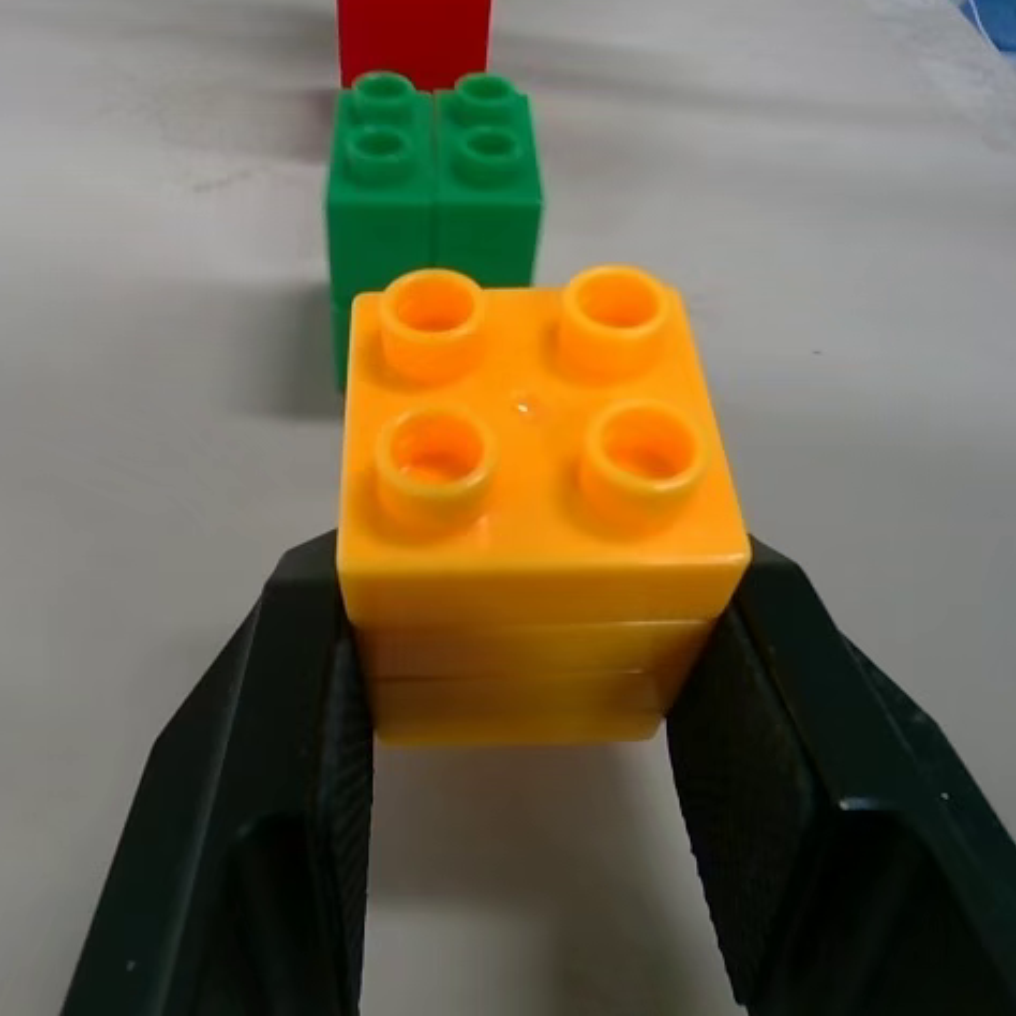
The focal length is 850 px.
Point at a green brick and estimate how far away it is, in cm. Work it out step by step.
Pixel: (487, 217)
Edges: (439, 179), (539, 180)
Size in the image = sqrt((539 - 439)**2 + (180 - 179)**2) = 100 px
Real size ~ 1.5 cm
Distance from the camera = focal length * real size / size in the image = 850 * 1.5 / 100 = 12.8 cm
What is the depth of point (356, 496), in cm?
7.1
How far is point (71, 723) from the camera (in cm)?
10.8
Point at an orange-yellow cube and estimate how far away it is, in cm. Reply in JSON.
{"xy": [534, 470], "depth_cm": 7.1}
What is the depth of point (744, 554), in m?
0.067
